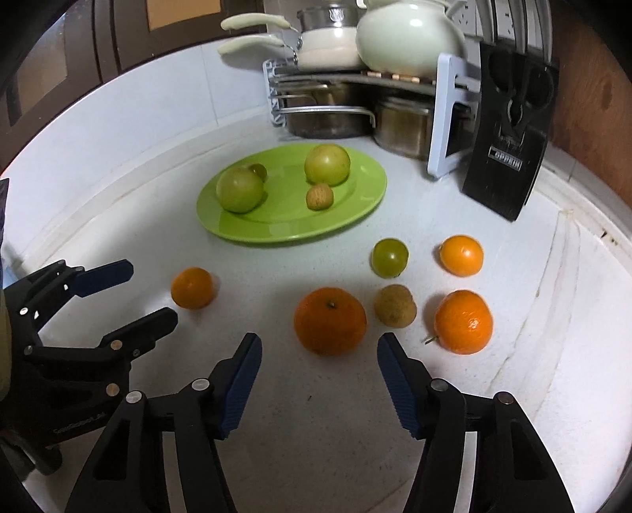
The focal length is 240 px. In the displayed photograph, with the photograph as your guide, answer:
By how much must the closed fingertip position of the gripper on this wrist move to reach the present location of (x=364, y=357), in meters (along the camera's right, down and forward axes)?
(0.027, 0.017, 0.015)

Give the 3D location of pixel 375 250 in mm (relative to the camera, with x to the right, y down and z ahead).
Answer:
(41, -15, 177)

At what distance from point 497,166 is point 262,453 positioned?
336 mm

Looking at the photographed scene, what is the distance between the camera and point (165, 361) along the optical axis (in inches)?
5.79

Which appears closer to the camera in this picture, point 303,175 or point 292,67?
point 303,175

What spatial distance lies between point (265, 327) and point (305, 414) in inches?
2.62

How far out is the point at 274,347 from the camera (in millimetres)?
153

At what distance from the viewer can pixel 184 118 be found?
36.8 cm

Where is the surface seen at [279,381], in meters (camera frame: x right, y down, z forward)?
(-0.025, 0.068, 0.138)

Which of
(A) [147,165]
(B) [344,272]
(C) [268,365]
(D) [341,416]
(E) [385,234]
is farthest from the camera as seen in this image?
(A) [147,165]

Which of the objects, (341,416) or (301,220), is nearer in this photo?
(341,416)

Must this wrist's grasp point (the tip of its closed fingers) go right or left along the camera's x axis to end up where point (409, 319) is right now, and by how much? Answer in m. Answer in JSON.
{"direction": "right", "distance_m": 0.055}

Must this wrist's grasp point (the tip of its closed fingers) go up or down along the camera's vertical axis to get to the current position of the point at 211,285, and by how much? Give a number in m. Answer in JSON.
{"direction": "up", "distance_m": 0.025}

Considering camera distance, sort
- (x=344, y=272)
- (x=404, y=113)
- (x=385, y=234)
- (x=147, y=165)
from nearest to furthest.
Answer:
1. (x=344, y=272)
2. (x=385, y=234)
3. (x=404, y=113)
4. (x=147, y=165)

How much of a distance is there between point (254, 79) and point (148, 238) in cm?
41.1

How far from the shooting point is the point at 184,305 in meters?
0.164

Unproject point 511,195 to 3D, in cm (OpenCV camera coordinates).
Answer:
(21.9, -8.6, 20.6)

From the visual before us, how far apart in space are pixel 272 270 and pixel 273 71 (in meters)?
0.460

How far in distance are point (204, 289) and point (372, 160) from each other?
24.4 cm

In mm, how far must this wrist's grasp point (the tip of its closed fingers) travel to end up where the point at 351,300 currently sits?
27

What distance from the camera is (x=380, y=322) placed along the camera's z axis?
15.9 cm

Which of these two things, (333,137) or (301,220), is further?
(333,137)

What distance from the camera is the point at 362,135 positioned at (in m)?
0.400

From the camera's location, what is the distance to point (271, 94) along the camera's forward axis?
41.7cm

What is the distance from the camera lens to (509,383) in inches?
4.53

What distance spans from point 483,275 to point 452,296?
0.078 meters

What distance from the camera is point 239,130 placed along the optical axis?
1.472 ft
